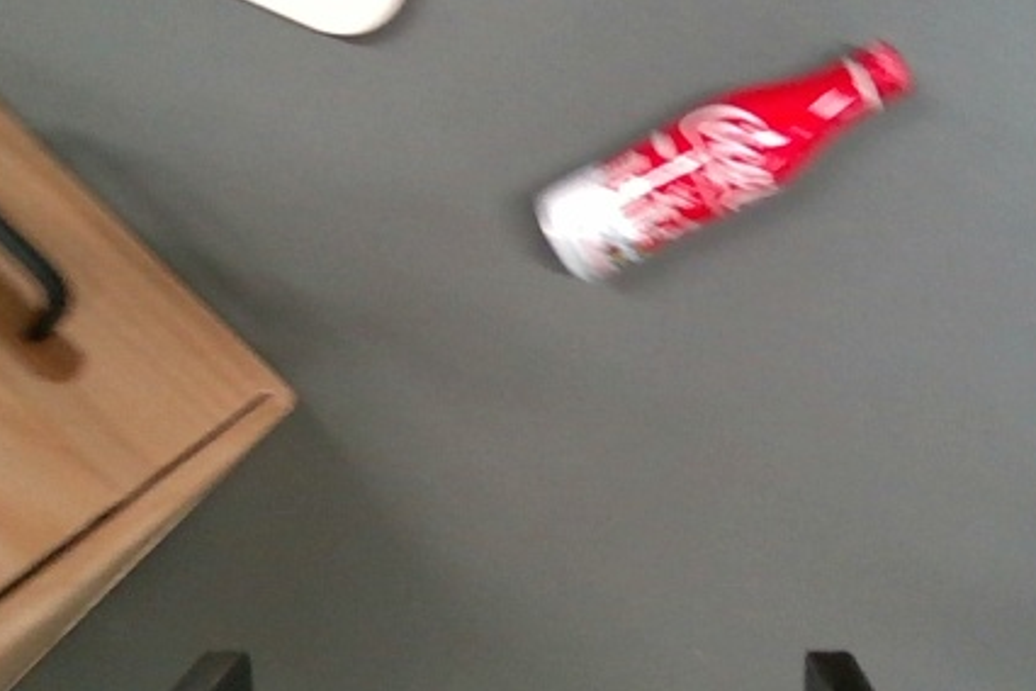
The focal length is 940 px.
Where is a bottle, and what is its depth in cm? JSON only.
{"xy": [730, 152], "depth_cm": 46.0}
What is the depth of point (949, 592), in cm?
56.5
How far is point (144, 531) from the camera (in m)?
0.411
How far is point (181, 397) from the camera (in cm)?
48.9
